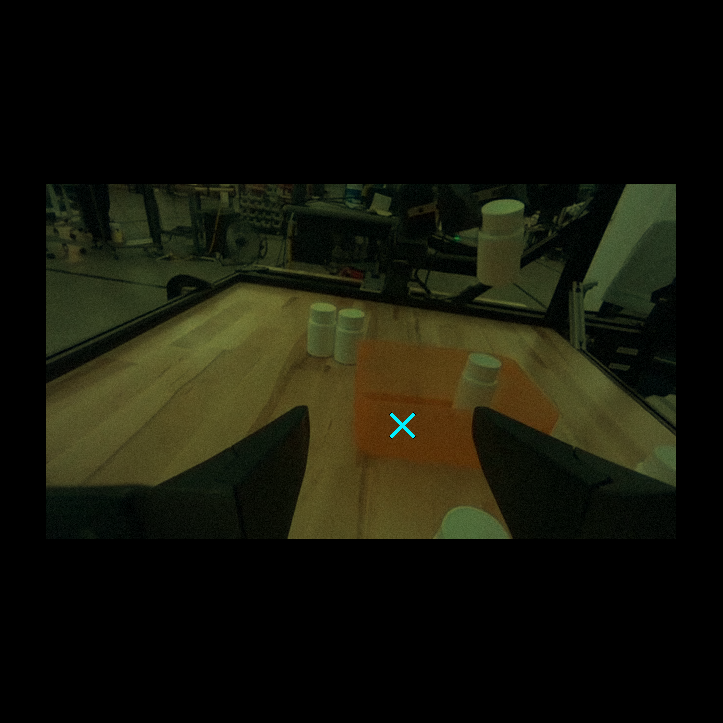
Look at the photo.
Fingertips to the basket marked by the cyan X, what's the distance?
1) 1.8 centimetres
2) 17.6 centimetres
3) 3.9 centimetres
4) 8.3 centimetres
2
